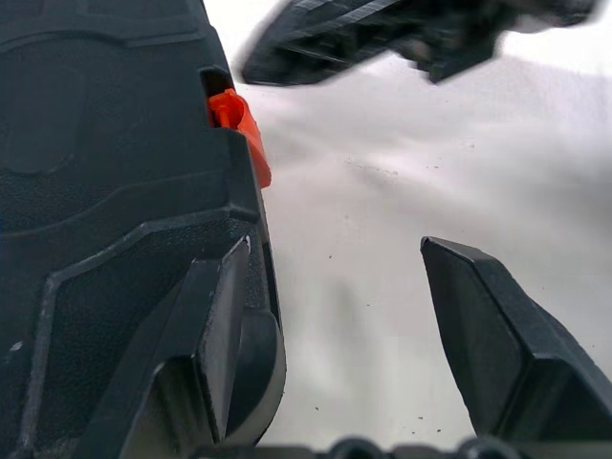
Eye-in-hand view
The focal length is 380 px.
Q: What depth does the camera see the spot at (603, 118) at?
1: 0.241 meters
2: 0.565 meters
3: 0.369 meters
A: 1
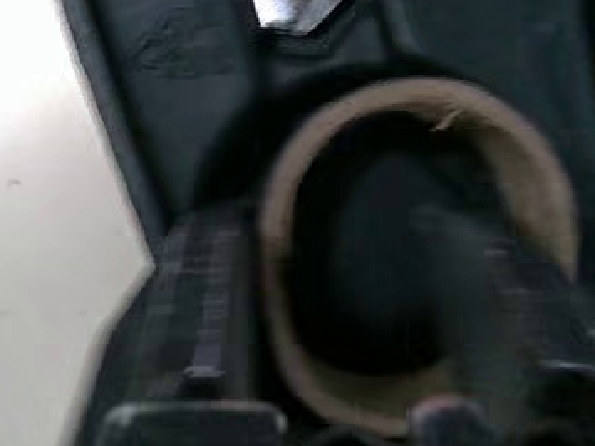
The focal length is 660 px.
Q: What depth does the camera see the spot at (533, 88) at?
1: 0.071 meters
2: 0.049 meters
3: 0.103 meters
A: 3
